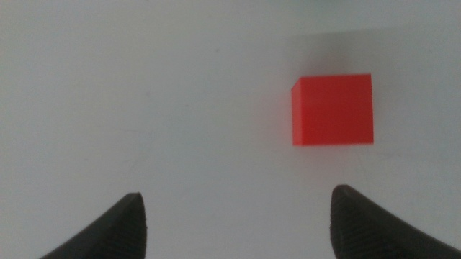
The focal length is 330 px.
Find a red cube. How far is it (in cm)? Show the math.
Position in the image: (333, 108)
Edge pixels: (331, 76), (333, 145)
Apparent span = √((333 - 331)² + (145 - 76)²) = 69 px
Physical span ≈ 4.7 cm
Depth = focal length × physical span / apparent span = 330 × 4.7 / 69 = 22.5 cm
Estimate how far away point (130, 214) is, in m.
0.101
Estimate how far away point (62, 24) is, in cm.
29.4
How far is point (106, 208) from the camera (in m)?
0.284
